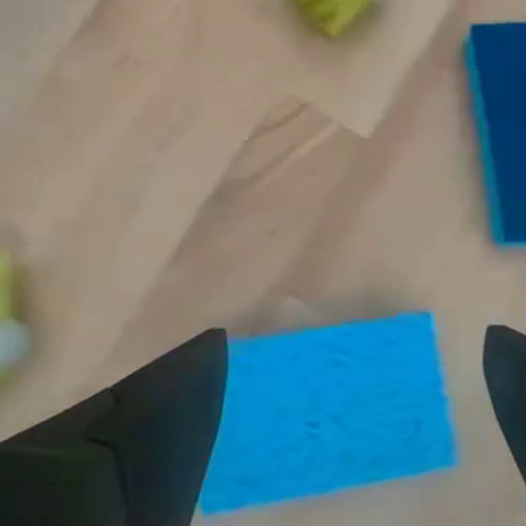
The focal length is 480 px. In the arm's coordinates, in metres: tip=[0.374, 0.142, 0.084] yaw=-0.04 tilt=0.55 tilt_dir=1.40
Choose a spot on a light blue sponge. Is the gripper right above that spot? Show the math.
Light blue sponge: pixel (336, 424)
Spot straight below the gripper: (325, 350)
Error right in the image ≈ 0.005 m
Error up in the image ≈ -0.028 m
Image right, in the arm's axes = (cos(yaw), sin(yaw)) = (cos(-0.04), sin(-0.04)) = (0.999, -0.040)
Image up, in the arm's axes = (-sin(yaw), cos(yaw)) = (0.040, 0.999)
Move = error right · image right + error up · image up = 0.005 · (0.999, -0.040) + (-0.028) · (0.040, 0.999) = (0.004, -0.028) m
New position = tip + move = (0.374, 0.142) + (0.004, -0.028) = (0.378, 0.114) m
Length of the move = √(0.004² + (-0.028)²) = 0.028 m
Lined up (within 0.02 m)? 0.028 ≥ 0.02, so no
